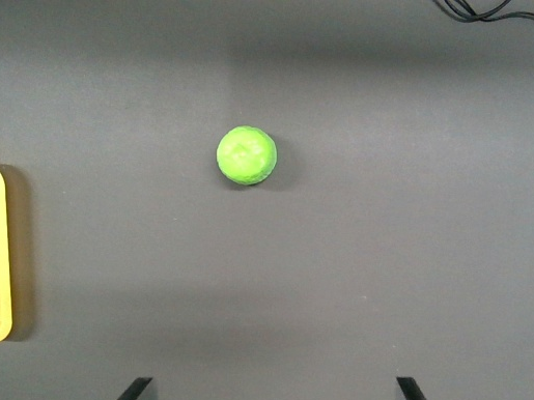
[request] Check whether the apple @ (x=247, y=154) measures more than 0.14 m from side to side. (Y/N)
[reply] N
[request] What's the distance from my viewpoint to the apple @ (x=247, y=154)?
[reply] ~0.478 m
